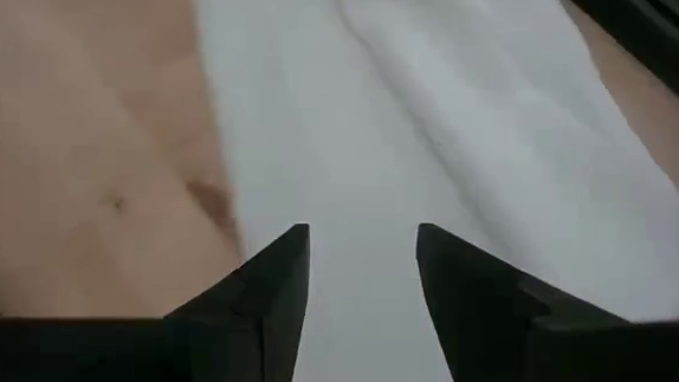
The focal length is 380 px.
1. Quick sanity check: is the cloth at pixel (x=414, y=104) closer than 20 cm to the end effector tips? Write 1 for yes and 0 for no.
1
